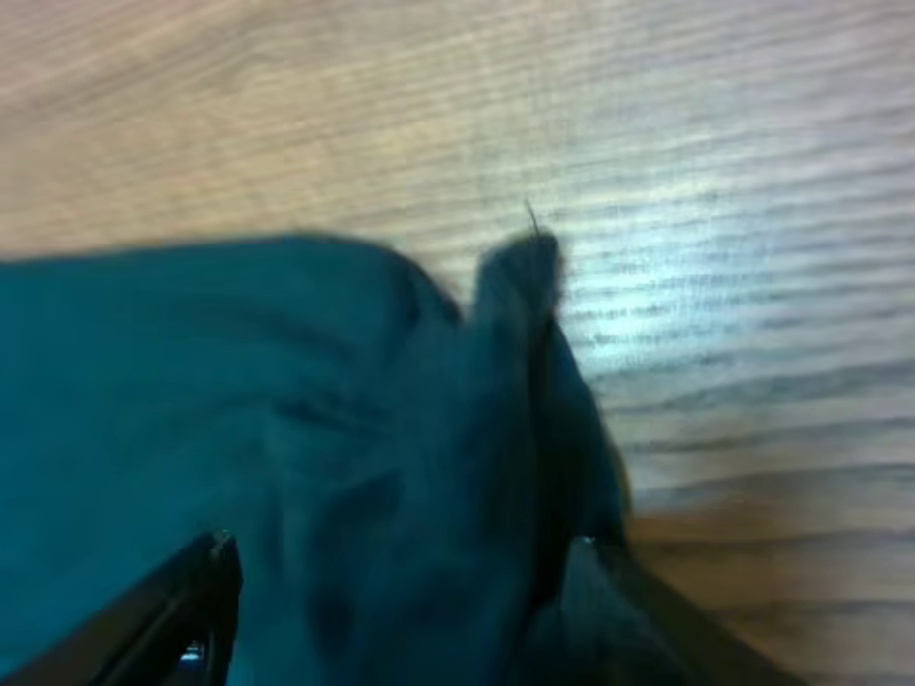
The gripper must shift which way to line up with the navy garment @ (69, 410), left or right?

left

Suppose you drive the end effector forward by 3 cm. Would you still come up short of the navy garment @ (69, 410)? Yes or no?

yes

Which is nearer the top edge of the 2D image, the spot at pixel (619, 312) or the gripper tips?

the spot at pixel (619, 312)

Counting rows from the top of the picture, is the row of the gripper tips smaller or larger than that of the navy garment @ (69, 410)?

larger

